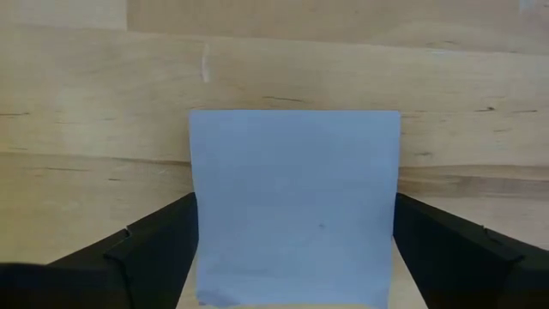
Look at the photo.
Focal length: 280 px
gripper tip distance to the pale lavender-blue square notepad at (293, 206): 7mm
